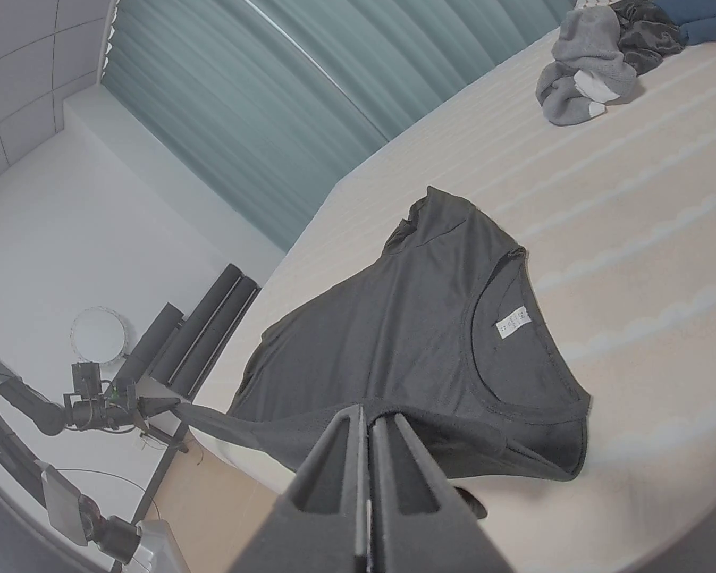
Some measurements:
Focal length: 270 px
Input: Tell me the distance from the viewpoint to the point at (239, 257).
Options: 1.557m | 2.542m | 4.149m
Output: 2.542m
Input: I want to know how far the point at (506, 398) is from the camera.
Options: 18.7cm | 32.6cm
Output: 18.7cm
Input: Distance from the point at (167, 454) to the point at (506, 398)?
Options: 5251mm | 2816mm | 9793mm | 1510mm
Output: 2816mm
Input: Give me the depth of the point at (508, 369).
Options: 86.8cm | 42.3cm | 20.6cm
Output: 20.6cm
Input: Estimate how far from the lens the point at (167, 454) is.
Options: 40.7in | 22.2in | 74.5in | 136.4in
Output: 74.5in
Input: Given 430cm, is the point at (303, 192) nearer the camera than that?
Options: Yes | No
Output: Yes
